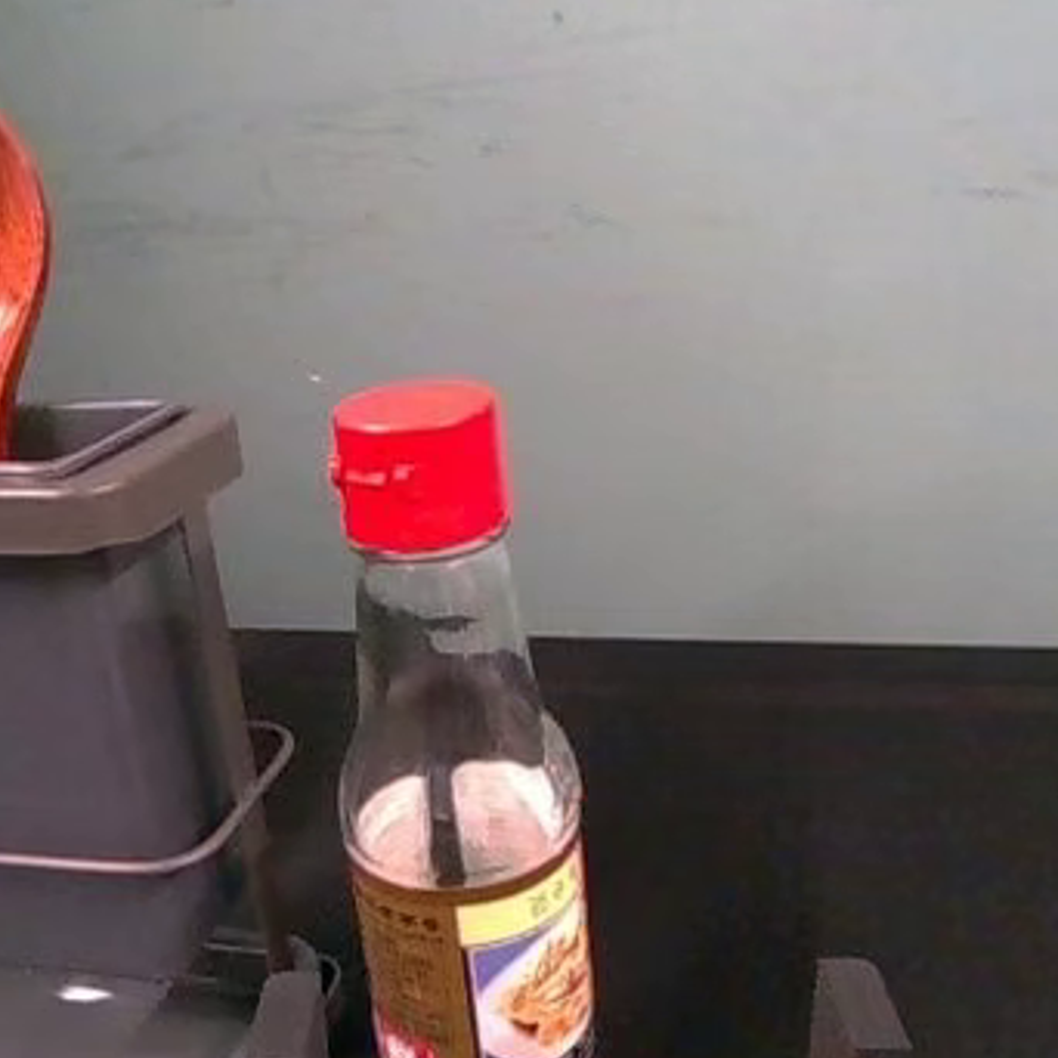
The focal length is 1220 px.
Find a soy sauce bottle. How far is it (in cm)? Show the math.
Pixel: (477, 969)
Edges: (343, 801), (580, 785)
Apparent size = √((580 − 343)² + (801 − 785)²) = 238 px
Real size ≈ 4.7 cm
Distance from the camera = focal length × real size / apparent size = 1220 × 4.7 / 238 = 24.1 cm
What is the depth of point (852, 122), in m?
0.69
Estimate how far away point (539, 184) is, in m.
0.74
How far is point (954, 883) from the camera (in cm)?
35.2
